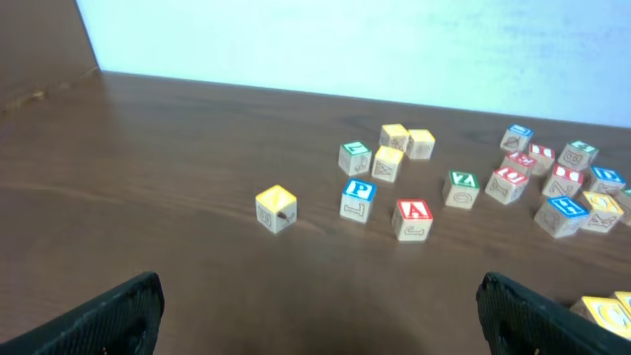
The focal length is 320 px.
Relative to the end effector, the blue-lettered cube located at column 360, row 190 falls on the right.
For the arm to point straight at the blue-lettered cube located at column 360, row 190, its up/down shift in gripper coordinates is 3.3 in down.
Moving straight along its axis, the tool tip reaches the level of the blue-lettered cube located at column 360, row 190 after 8.7 in.
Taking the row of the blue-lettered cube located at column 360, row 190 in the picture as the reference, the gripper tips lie below it.
